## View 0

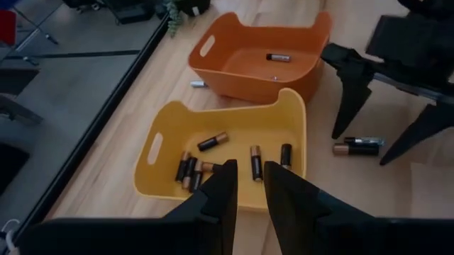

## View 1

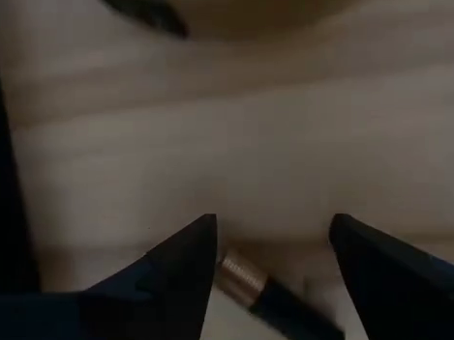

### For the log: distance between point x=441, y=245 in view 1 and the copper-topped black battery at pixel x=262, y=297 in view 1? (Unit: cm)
Around 6.5 centimeters.

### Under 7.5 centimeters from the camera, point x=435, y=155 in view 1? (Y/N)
N.

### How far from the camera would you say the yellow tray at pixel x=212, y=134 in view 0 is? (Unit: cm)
The depth is 36.6 centimeters.

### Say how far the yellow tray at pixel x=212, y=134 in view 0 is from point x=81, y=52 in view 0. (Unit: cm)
My estimate is 317.7 centimeters.

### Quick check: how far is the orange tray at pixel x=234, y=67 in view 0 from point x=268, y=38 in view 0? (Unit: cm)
Just about 8.1 centimeters.

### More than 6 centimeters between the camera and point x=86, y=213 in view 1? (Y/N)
Y.

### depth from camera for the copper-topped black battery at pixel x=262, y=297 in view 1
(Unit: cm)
Around 10.3 centimeters.

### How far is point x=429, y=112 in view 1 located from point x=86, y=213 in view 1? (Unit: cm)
My estimate is 12.8 centimeters.

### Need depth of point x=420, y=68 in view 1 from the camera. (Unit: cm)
10.0 centimeters from the camera.

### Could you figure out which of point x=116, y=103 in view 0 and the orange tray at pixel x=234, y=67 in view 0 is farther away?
It would be point x=116, y=103 in view 0.

